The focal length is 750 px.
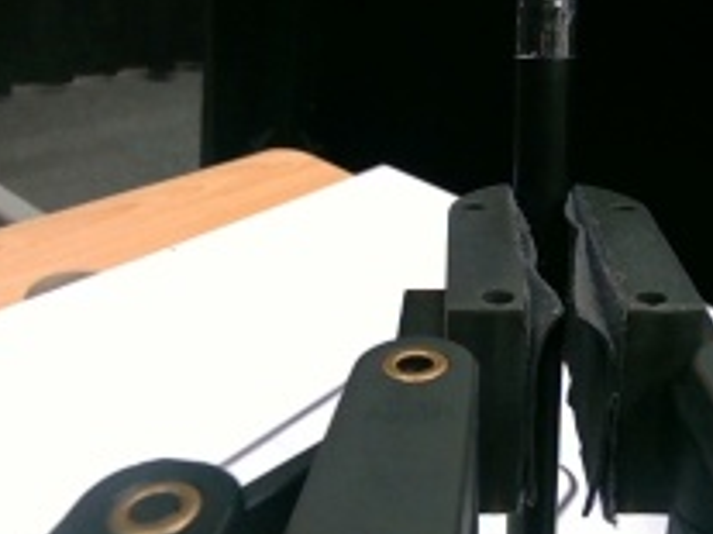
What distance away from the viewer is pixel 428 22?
975 millimetres

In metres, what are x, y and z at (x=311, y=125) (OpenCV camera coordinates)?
(-0.064, -0.221, 1.207)

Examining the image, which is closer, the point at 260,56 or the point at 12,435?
the point at 12,435

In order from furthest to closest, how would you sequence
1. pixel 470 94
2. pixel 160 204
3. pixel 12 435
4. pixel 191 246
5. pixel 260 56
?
pixel 260 56 → pixel 470 94 → pixel 160 204 → pixel 191 246 → pixel 12 435

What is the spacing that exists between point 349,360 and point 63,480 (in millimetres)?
135

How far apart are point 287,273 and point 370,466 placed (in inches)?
14.89

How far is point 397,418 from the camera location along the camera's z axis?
0.067 meters

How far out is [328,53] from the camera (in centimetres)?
113.8

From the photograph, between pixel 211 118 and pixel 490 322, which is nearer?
pixel 490 322

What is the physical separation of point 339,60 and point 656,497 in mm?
1096

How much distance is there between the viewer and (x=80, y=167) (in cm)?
185.6

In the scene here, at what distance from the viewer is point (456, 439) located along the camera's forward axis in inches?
2.50

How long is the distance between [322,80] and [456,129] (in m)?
0.280

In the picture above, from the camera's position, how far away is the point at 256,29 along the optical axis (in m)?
1.272

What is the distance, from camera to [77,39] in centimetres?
218.2

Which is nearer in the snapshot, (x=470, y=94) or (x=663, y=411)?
(x=663, y=411)

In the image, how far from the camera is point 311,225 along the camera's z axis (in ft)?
1.610

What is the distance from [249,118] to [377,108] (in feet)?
1.119

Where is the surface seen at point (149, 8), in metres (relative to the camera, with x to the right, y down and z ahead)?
(-0.572, -0.735, 2.273)

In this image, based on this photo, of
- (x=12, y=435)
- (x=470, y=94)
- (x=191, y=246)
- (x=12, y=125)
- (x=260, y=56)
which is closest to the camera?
(x=12, y=435)

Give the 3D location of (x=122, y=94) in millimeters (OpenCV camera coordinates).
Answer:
(-650, -489, 2284)

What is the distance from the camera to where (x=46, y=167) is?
6.009ft

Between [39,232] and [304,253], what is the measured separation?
152mm
